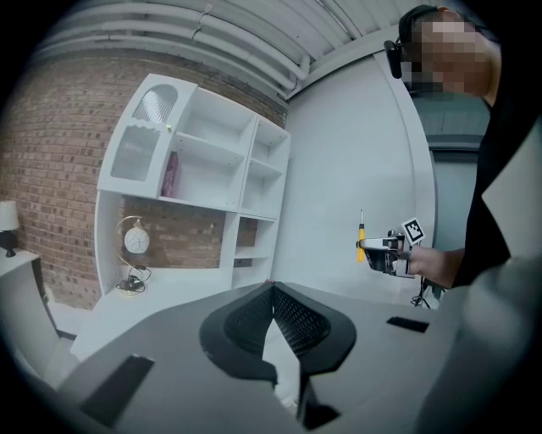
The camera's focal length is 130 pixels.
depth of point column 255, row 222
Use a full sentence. Point column 255, row 222 has a depth from the camera of 107.0 cm.
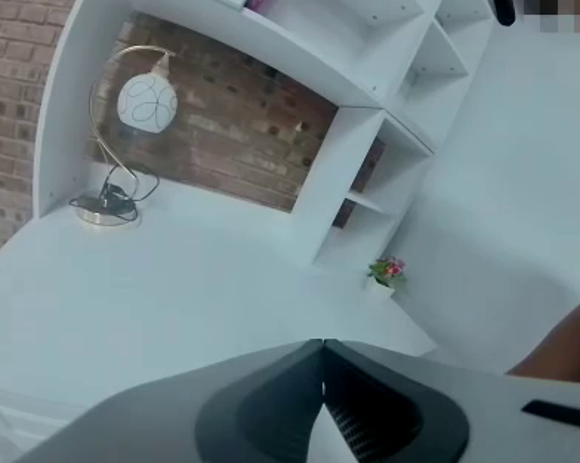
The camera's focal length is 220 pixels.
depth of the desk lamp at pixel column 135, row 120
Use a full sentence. The desk lamp at pixel column 135, row 120 has a depth from the camera of 40.8 cm.
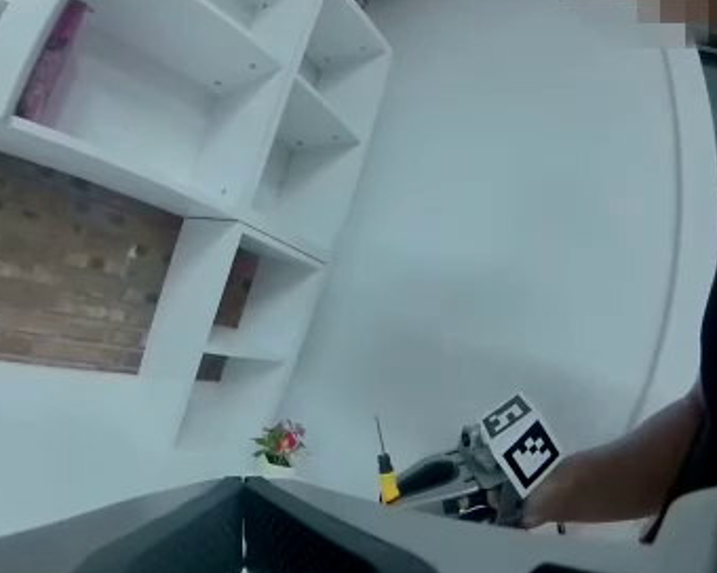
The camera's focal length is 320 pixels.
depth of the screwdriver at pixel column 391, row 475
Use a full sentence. The screwdriver at pixel column 391, row 475 has a depth from the camera of 33.1 cm.
